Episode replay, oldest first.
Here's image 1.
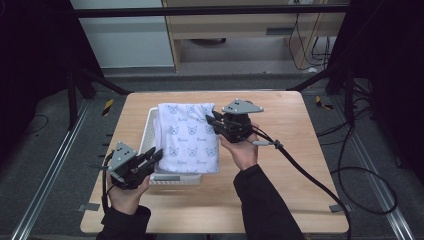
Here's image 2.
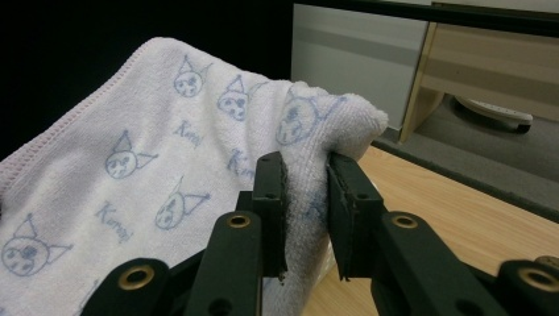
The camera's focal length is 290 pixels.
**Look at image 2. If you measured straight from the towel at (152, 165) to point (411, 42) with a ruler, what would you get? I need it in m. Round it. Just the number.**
1.33

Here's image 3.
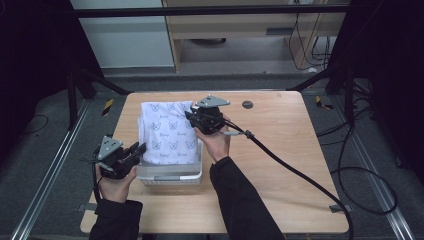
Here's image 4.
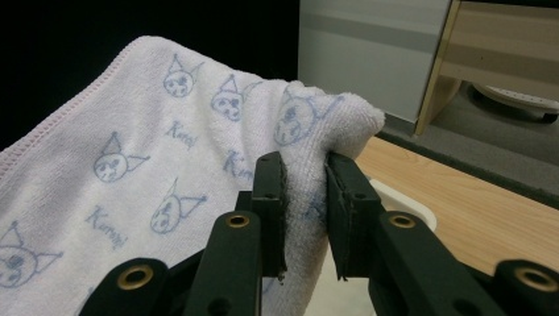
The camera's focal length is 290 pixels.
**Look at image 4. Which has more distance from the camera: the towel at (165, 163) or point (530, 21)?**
point (530, 21)

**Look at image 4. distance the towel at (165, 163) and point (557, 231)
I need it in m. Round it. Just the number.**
0.39

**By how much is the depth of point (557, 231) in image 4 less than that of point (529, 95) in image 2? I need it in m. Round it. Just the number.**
0.78

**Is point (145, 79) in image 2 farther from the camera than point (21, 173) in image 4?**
Yes.

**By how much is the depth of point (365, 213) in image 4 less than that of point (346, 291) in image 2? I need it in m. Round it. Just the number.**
0.23

